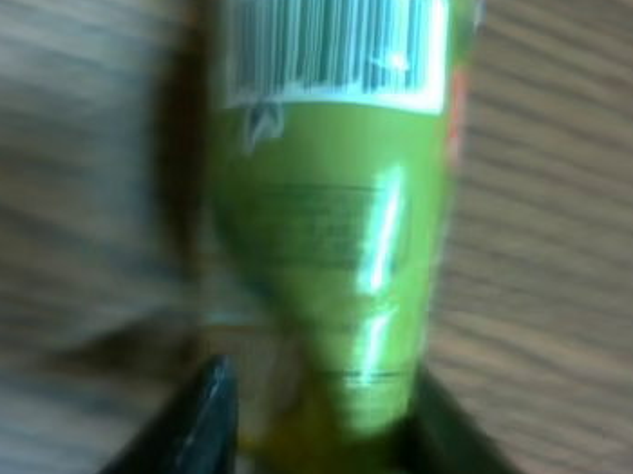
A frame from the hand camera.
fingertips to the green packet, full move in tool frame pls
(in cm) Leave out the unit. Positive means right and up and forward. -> +0.6, +5.9, +1.2
